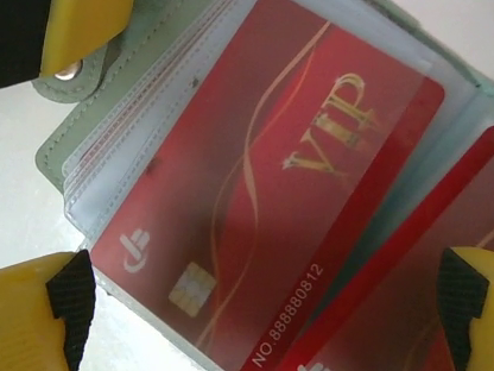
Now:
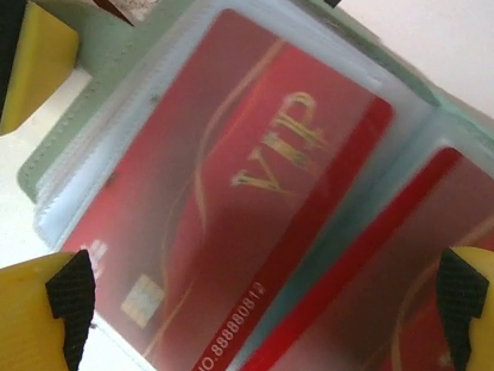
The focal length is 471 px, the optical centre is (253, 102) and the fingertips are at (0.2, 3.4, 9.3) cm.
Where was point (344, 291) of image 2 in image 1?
[391, 276]
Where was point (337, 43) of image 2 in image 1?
[386, 26]
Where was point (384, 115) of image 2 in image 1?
[434, 97]
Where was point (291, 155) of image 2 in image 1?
[344, 136]
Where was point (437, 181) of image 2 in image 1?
[487, 159]
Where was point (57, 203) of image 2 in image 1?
[91, 189]
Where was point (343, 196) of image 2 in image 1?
[397, 176]
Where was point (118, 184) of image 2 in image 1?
[159, 170]
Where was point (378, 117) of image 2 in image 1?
[428, 98]
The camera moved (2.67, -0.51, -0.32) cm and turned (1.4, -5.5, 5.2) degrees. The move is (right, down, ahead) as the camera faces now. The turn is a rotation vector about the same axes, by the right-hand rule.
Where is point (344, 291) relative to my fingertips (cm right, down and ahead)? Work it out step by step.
Same point in image 1: (391, 276)
Lens distortion: small
Without the rotation = (391, 276) rotated by (-1.4, 5.5, -5.2) degrees = (460, 280)
Disparity in x = 460 - 344 = 116 px
Pixels from centre = 460 - 253 = 207 px
Depth = (focal length * move right - pixels from centre * move ahead) / disparity = (471 * 2.67 - 207 * (-0.32)) / 116 = (1257.57 - (-66.24)) / 116 = 1323.81 / 116 = 11.4 cm
Right of the camera = (x - centre x) * depth / focal length = (344 - 253) * 11.4 / 471 = 2.2 cm
Down from the camera = (y - centre y) * depth / focal length = (291 - 102) * 11.4 / 471 = 4.6 cm
Offset = (right, down, depth) - fingertips = (2.2, 4.6, 11.4) - (0.2, 3.4, 9.3) = (2.0, 1.2, 2.1) cm
If I closed now, would that point be between the fingertips? no
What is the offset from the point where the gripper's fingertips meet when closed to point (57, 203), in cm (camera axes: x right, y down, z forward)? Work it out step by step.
Same point in image 1: (91, 189)
Lens distortion: small
Without the rotation = (91, 189) rotated by (-1.4, 5.5, -5.2) degrees = (148, 210)
Disparity in x = 148 - 57 = 91 px
Pixels from centre = 148 - 253 = -105 px
Depth = (focal length * move right - pixels from centre * move ahead) / disparity = (471 * 2.67 - (-105) * (-0.32)) / 91 = (1257.57 - 33.6) / 91 = 1223.97 / 91 = 13.5 cm
Right of the camera = (x - centre x) * depth / focal length = (57 - 253) * 13.5 / 471 = -5.6 cm
Down from the camera = (y - centre y) * depth / focal length = (203 - 102) * 13.5 / 471 = 2.9 cm
Offset = (right, down, depth) - fingertips = (-5.6, 2.9, 13.5) - (0.2, 3.4, 9.3) = (-5.8, -0.5, 4.2) cm
If I closed now, would that point be between the fingertips? no
